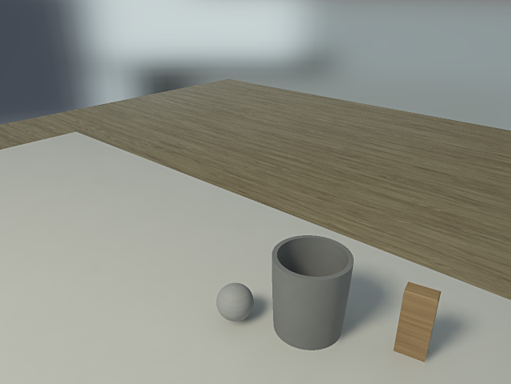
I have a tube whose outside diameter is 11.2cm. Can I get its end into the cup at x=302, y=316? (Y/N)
N.

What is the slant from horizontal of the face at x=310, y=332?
~87°.

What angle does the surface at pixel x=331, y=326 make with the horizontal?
~87°.

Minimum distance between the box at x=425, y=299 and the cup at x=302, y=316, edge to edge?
~4.9cm.

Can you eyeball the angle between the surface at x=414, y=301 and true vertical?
~0°.

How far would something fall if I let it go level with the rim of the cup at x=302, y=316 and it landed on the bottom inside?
~8.0cm.

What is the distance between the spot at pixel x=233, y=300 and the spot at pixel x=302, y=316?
~7.5cm.

